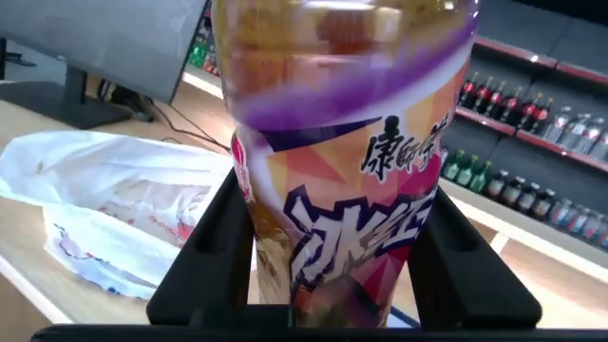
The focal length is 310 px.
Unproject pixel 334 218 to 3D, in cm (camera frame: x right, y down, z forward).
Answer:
(0.8, 1.2, 7.5)

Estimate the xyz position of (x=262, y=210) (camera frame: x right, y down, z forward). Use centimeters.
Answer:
(-1.1, 1.1, 8.1)

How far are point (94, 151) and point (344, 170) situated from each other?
19.32 inches

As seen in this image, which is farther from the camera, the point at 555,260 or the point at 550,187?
the point at 550,187

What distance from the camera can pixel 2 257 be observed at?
32.0cm

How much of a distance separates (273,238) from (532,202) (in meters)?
2.037

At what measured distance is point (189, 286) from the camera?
69 millimetres

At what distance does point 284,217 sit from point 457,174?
2012 mm

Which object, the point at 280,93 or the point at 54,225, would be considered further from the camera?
the point at 54,225

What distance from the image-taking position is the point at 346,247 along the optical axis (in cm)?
8.0

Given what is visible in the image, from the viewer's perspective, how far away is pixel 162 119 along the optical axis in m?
0.834

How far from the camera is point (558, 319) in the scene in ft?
1.761

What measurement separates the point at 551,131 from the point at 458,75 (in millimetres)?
2011

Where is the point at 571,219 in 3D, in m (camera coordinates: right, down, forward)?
(1.414, 0.263, 1.610)

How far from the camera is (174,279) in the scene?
0.071 m

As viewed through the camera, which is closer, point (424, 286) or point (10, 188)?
point (424, 286)

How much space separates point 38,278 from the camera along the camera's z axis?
12.18 inches

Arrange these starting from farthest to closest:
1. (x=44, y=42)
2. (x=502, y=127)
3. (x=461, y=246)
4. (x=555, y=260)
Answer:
(x=502, y=127) → (x=44, y=42) → (x=555, y=260) → (x=461, y=246)

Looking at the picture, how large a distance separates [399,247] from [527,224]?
56.9 cm

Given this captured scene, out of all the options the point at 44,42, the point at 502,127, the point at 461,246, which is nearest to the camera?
the point at 461,246

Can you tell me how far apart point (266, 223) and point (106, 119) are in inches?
30.37

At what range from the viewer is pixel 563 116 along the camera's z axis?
161.2 cm

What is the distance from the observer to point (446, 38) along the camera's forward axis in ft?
0.200
